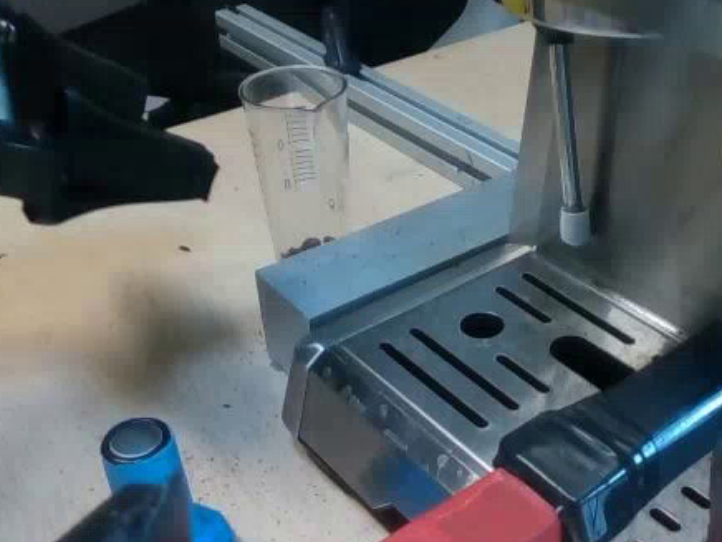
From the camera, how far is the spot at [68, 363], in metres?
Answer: It's about 0.518 metres away.
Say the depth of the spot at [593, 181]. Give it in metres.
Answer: It's 0.425 metres away.
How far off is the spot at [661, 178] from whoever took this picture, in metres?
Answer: Roughly 0.394 metres from the viewpoint.
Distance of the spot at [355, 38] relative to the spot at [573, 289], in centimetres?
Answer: About 96.4 centimetres apart.
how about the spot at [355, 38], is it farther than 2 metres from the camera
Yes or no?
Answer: No
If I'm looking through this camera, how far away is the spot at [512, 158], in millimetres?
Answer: Depth: 613 millimetres.
